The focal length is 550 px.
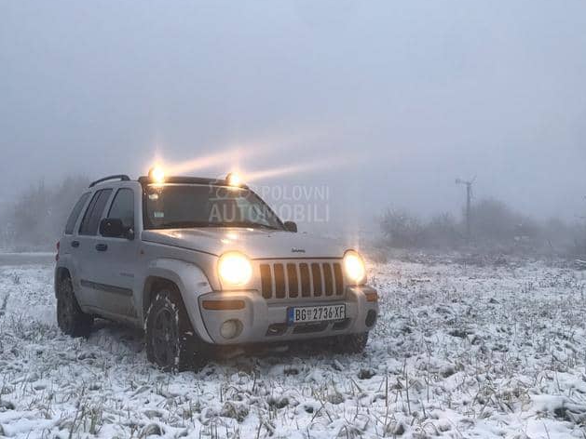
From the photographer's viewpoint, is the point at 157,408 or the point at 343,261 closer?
the point at 157,408

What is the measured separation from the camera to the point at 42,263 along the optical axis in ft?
79.5

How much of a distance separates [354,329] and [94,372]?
2.63 m

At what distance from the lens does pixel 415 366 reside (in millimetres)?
5536

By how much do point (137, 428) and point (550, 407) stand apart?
2.89m

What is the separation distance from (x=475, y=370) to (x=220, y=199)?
345 cm

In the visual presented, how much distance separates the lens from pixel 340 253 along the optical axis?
5.75m

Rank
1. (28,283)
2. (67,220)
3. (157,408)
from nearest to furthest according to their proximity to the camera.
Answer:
(157,408)
(67,220)
(28,283)

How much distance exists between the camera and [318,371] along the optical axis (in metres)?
5.26

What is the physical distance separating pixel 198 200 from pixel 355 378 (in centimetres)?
278

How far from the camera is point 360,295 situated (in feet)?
18.6

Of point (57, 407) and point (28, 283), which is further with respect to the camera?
point (28, 283)

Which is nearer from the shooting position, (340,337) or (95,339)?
(340,337)

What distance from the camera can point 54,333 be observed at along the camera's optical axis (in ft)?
25.0

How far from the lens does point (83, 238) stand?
730 cm

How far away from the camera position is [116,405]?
4.31 metres

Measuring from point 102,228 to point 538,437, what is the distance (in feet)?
15.1

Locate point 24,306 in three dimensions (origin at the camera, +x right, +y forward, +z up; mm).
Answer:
(-5034, 10127, -1637)

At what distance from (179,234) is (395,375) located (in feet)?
8.25

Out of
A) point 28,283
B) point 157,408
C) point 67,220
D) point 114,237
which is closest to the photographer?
point 157,408

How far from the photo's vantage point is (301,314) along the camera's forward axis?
518cm

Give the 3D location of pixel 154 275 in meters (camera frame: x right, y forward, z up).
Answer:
(-1.42, 5.56, -0.58)

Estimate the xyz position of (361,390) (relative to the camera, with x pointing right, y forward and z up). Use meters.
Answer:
(0.58, 4.73, -1.45)
